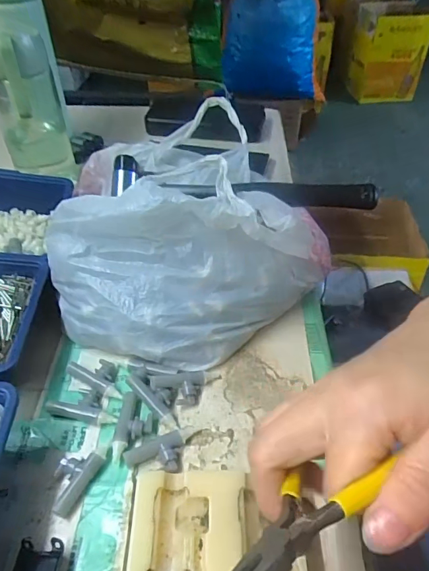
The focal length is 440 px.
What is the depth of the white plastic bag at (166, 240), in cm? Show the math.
Endpoints: (72, 341), (275, 197)
Real span ≈ 20.6 cm
Span in the image = √((275 − 72)² + (341 − 197)²) = 249 px
Distance from the camera = focal length × real span / span in the image = 440 × 20.6 / 249 = 36.4 cm
